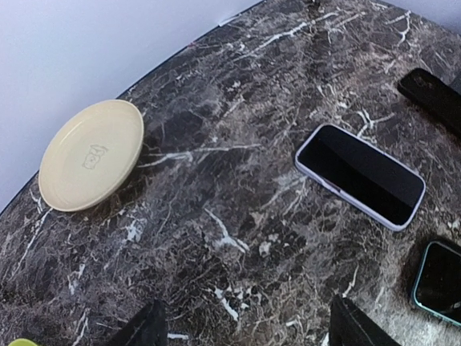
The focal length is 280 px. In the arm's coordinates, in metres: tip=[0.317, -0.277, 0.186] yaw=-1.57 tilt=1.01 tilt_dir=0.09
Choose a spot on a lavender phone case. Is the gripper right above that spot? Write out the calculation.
Lavender phone case: at (359, 175)
Spot straight below the gripper: (274, 324)
Error right in the image ≈ 0.106 m
Error up in the image ≈ 0.147 m
Image right, in the arm's axes = (cos(yaw), sin(yaw)) = (cos(-1.57), sin(-1.57)) = (0.001, -1.000)
Image up, in the arm's axes = (-sin(yaw), cos(yaw)) = (1.000, 0.001)
Move = error right × image right + error up × image up = 0.106 × (0.001, -1.000) + 0.147 × (1.000, 0.001) = (0.147, -0.106) m
New position = tip + move = (0.317, -0.277) + (0.147, -0.106) = (0.464, -0.383) m
Length of the move = √(0.147² + (-0.106)²) = 0.181 m
Lined up (within 0.02 m)? 0.181 ≥ 0.02, so no
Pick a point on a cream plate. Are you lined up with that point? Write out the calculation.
Cream plate: at (92, 154)
Spot straight below the gripper: (274, 324)
Error right in the image ≈ -0.264 m
Error up in the image ≈ 0.228 m
Image right, in the arm's axes = (cos(yaw), sin(yaw)) = (cos(-1.57), sin(-1.57)) = (0.001, -1.000)
Image up, in the arm's axes = (-sin(yaw), cos(yaw)) = (1.000, 0.001)
Move = error right × image right + error up × image up = -0.264 × (0.001, -1.000) + 0.228 × (1.000, 0.001) = (0.228, 0.264) m
New position = tip + move = (0.317, -0.277) + (0.228, 0.264) = (0.545, -0.013) m
Length of the move = √(0.228² + 0.264²) = 0.349 m
Lined up (within 0.02 m)? 0.349 ≥ 0.02, so no
